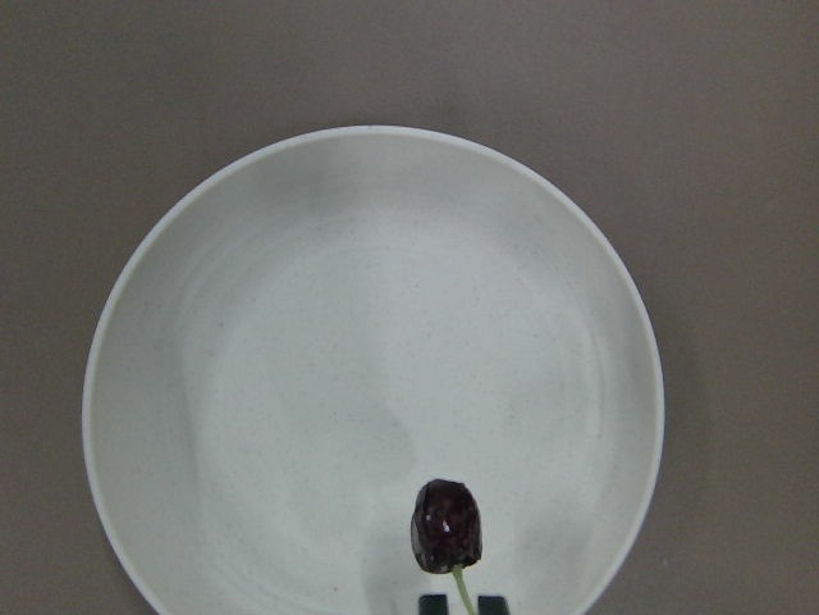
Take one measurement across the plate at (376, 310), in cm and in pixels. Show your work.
Physical size ≈ 18.4 cm
Opposite edges: (87, 370), (659, 370)
Apparent size = 659 − 87 = 572 px
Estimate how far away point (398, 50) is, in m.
0.220
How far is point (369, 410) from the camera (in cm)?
21.5
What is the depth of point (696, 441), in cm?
23.2
